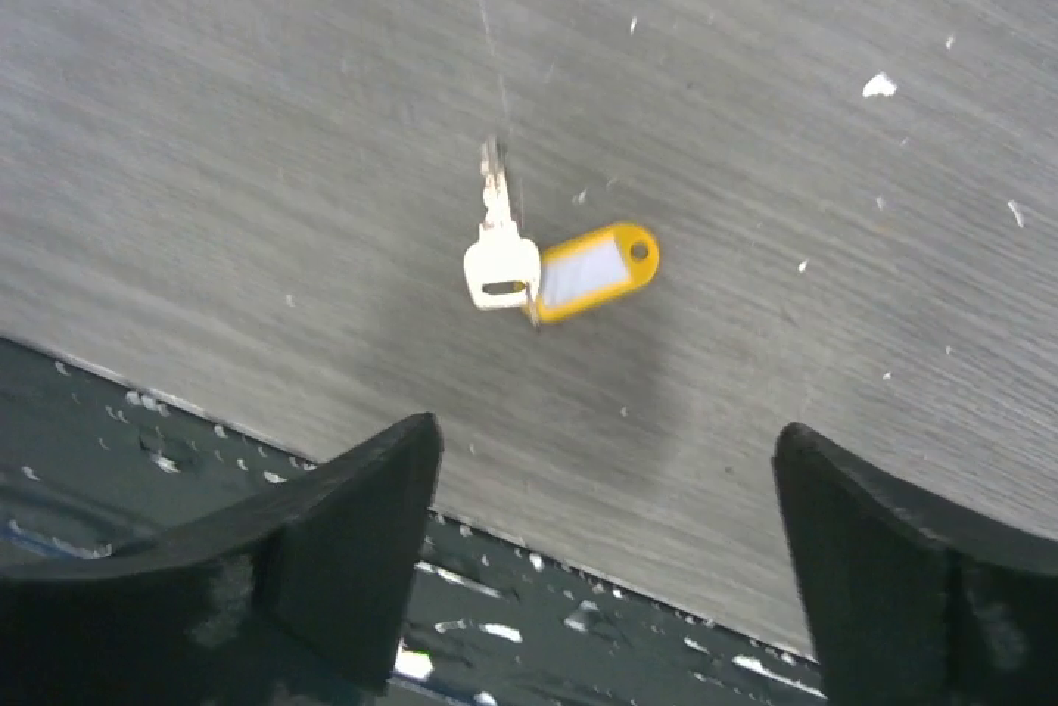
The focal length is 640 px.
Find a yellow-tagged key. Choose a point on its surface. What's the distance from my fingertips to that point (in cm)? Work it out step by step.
Where the fingertips would meet: pixel (604, 437), depth ≈ 14.9 cm
Yellow-tagged key: pixel (600, 267), depth ≈ 20.8 cm
Ahead = object depth − fingertip depth = 20.8 − 14.9 = 5.9 cm
Right of the fingertips ≈ -0.2 cm
Down from the fingertips ≈ -4.8 cm
Total distance = √(ahead² + right² + down²) = √(5.9² + (-0.2)² + (-4.8)²) = 7.6 cm
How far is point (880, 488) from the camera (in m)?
0.10
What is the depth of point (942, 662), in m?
0.07
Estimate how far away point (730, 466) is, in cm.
22.3
